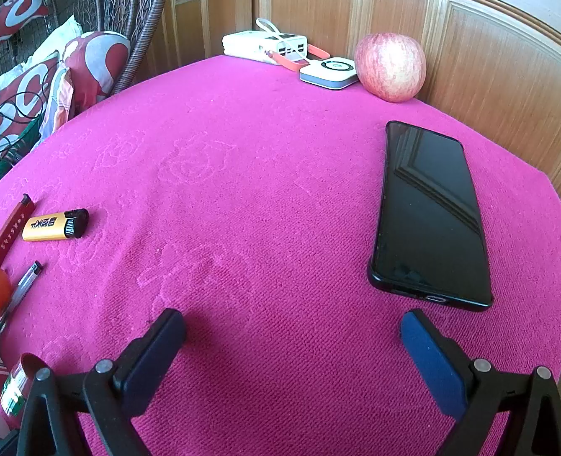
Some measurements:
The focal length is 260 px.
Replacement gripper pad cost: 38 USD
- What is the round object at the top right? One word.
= Apple
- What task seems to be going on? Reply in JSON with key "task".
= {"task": "a gripper is handling items on a cloth-covered surface"}
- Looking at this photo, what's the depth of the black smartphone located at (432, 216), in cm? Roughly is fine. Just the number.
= 13
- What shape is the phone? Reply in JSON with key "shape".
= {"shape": "rectangular with rounded corners"}
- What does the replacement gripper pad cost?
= The replacement gripper pad costs 38 USD.
